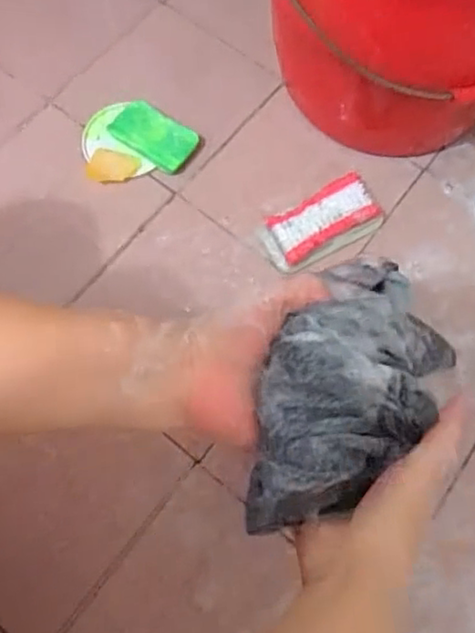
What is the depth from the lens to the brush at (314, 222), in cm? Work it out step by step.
Edges: (267, 254), (372, 194)
Real size across the line of sight ≈ 13.2 cm
Size in pixels = √((372 − 267)² + (254 − 194)²) = 121 px
Focal length ≈ 630 px
Depth = focal length × real size / size in pixels = 630 × 13.2 / 121 = 68.7 cm
